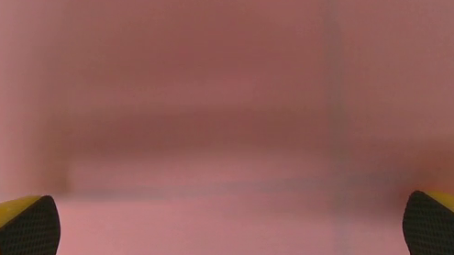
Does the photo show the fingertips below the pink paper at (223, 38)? Yes.
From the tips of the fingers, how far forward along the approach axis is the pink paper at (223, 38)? That'd be 2.0 cm.
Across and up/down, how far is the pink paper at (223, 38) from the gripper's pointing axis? You'd move 0.2 cm left and 4.0 cm up.
